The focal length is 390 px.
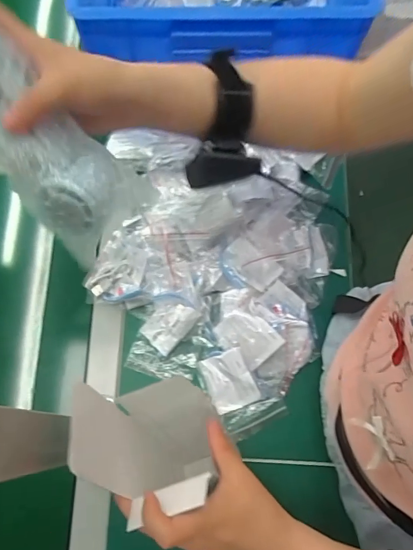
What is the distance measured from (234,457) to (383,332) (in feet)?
0.51

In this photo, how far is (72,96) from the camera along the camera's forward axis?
300mm

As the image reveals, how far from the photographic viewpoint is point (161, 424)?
1.152 ft

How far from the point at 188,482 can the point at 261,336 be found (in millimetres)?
228

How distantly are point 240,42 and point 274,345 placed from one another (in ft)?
1.15

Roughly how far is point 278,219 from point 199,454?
1.051 feet

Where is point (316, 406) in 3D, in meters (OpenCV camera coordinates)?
(0.138, 0.171, 0.490)

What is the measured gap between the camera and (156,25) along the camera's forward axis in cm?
48.1

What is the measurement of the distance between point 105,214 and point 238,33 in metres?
0.30

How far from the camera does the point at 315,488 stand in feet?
1.41

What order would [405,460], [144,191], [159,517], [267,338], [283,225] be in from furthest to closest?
1. [283,225]
2. [267,338]
3. [144,191]
4. [405,460]
5. [159,517]

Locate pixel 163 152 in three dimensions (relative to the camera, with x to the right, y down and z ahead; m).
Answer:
(-0.059, -0.149, 0.531)

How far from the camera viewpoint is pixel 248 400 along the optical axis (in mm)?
457

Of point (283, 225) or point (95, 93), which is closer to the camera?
point (95, 93)

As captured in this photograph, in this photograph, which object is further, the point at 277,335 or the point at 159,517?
the point at 277,335

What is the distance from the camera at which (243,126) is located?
0.37 m

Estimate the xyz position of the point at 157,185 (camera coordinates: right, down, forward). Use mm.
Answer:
(-66, -110, 534)

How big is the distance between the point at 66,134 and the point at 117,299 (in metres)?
0.24

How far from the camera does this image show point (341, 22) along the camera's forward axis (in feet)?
1.64

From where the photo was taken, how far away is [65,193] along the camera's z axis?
0.30 m

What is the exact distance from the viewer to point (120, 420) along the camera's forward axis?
320 mm

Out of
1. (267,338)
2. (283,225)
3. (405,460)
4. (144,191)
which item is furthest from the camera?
(283,225)

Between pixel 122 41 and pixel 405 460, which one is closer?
pixel 405 460
